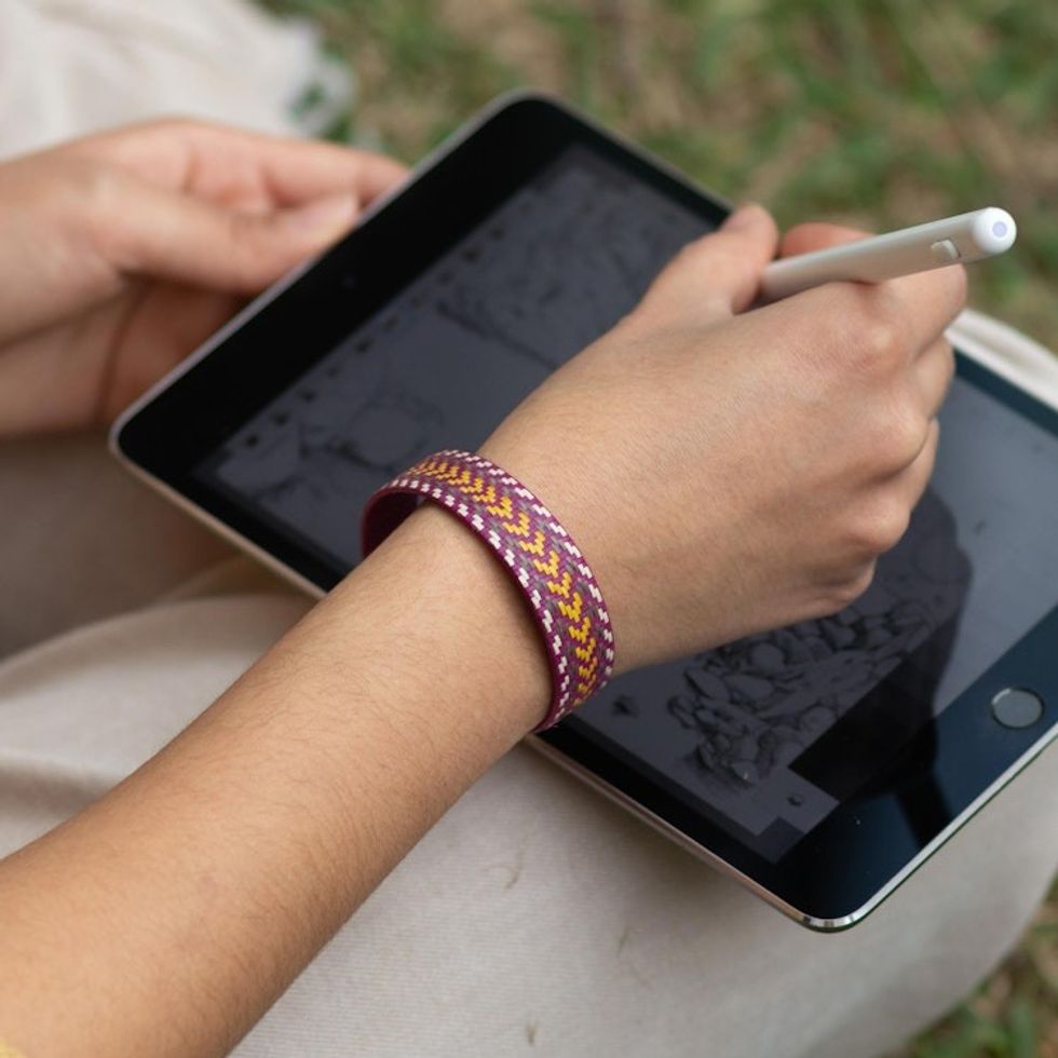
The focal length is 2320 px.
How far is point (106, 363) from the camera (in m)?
0.666
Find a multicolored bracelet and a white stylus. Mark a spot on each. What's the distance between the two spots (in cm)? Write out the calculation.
Multicolored bracelet: at (520, 554), depth: about 49.6 cm
White stylus: at (896, 254), depth: about 49.8 cm
Gap across the image: about 10.3 cm
Depth gap = 49.8 - 49.6 = 0.2 cm
Total distance = sqrt(gap across the image^2 + depth gap^2) = sqrt(10.3^2 + 0.2^2) = 10.3 cm
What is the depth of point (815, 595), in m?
0.541
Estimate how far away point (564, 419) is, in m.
0.520
